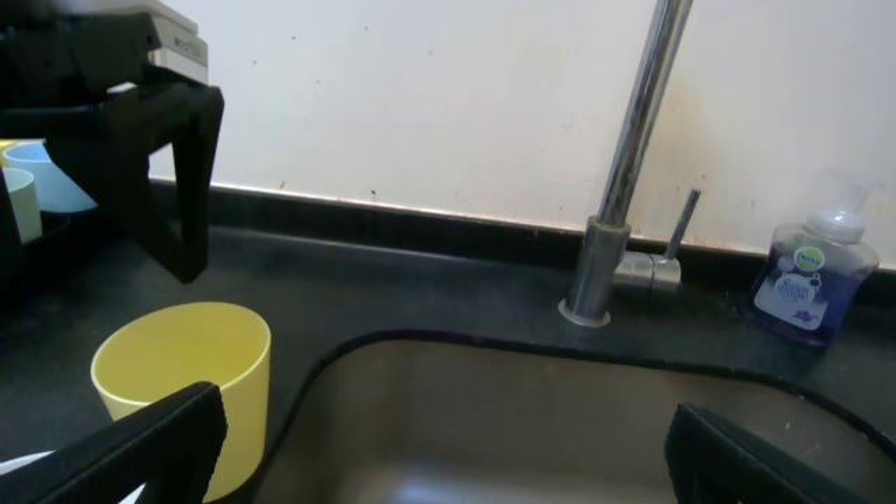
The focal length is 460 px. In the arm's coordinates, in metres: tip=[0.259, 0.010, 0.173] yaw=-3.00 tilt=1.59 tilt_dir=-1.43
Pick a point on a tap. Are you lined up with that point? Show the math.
Tap: at (637, 154)
Where the gripper would land if lowered vertically: below the image
Error right in the image: about 0.149 m
Error up in the image: about 0.291 m
Image right, in the arm's axes = (cos(yaw), sin(yaw)) = (cos(-3.00), sin(-3.00)) = (-0.990, -0.141)
Image up, in the arm's axes = (-sin(yaw), cos(yaw)) = (0.141, -0.990)
Move = error right * image right + error up * image up = 0.149 * (-0.990, -0.141) + 0.291 * (0.141, -0.990) = (-0.106, -0.309) m
Target = tip + move = (0.259, 0.010) + (-0.106, -0.309) = (0.153, -0.299) m
Length of the move = sqrt((-0.106)^2 + (-0.309)^2) = 0.327 m
Lined up (within 0.02 m)? 0.327 >= 0.02, so no
